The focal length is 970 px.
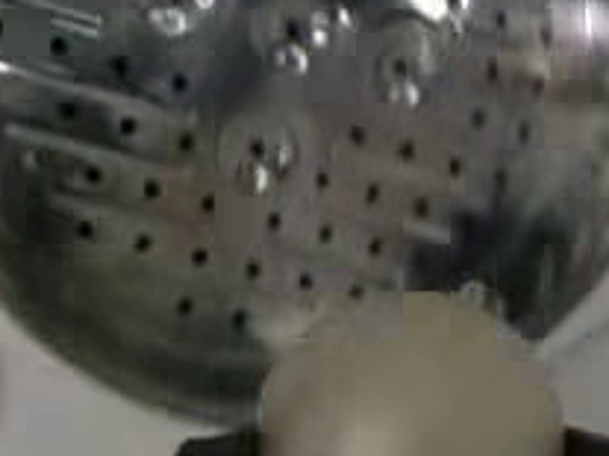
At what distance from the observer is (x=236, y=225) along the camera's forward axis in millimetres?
417

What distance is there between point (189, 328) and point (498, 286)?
13.3cm

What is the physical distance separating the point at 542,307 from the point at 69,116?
0.674 feet

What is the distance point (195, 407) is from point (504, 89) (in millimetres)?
196

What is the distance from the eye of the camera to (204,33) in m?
0.40

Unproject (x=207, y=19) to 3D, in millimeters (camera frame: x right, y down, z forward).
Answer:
(-39, -85, 395)

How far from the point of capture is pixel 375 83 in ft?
1.37

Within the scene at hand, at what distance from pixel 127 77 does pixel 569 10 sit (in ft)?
0.63

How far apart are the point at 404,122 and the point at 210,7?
0.10 meters

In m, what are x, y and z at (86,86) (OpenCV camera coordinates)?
(-0.086, -0.056, 0.390)

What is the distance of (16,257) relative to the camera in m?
0.37

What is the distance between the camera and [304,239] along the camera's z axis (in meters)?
0.42

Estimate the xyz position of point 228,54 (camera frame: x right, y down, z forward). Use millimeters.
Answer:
(-31, -72, 401)

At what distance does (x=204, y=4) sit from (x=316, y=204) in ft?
0.32

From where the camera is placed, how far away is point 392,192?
0.43 m

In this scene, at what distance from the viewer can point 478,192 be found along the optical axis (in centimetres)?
43.2

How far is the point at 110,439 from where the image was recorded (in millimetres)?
582

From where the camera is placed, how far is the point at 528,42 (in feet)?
1.40
